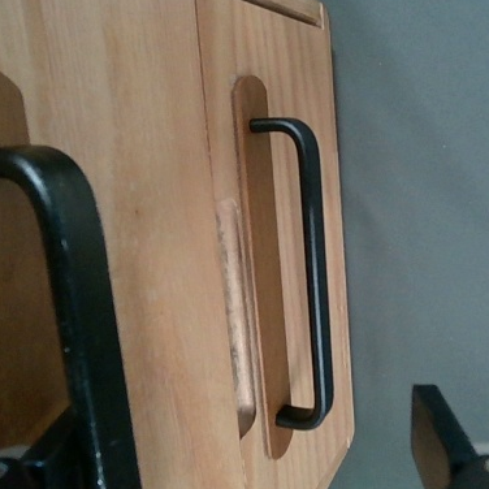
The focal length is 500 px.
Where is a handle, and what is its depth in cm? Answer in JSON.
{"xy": [53, 182], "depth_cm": 11.9}
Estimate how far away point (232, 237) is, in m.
0.248
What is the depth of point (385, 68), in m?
0.353
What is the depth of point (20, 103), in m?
0.142
